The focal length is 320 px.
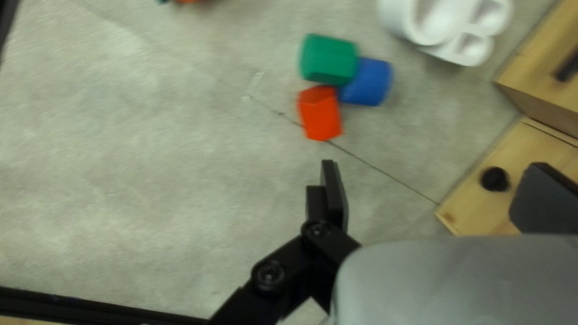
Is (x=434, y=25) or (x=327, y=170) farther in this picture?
(x=434, y=25)

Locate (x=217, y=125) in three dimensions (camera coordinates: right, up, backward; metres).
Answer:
(-0.068, 0.036, -0.308)

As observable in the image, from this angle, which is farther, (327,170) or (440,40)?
(440,40)

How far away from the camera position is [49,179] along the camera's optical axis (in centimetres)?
29.1

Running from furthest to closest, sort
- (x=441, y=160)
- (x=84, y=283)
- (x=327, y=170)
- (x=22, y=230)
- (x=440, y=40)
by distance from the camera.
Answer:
1. (x=441, y=160)
2. (x=84, y=283)
3. (x=22, y=230)
4. (x=440, y=40)
5. (x=327, y=170)

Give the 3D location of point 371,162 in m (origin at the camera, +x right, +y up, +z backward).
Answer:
(0.099, 0.001, -0.384)

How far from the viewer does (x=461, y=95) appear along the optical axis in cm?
37.0

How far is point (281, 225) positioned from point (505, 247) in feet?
1.079

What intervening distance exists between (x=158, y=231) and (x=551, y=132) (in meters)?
0.460

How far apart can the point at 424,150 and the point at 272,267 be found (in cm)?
34.9

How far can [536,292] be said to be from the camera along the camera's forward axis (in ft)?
0.219

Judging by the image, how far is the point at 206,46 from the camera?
270mm

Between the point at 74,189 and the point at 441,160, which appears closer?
the point at 74,189

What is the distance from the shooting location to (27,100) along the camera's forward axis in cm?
25.4

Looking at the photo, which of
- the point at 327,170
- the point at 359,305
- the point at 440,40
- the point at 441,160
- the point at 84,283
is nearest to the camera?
the point at 359,305

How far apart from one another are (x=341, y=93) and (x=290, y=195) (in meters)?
0.135

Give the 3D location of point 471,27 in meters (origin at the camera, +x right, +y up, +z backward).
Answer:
(0.161, 0.120, -0.284)

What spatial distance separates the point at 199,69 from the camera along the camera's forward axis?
10.93 inches

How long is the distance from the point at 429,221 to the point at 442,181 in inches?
2.72

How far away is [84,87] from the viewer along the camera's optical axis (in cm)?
26.0

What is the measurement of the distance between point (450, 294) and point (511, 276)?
0.016 m

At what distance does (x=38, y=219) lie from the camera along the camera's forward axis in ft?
1.007

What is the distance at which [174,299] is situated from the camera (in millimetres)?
412
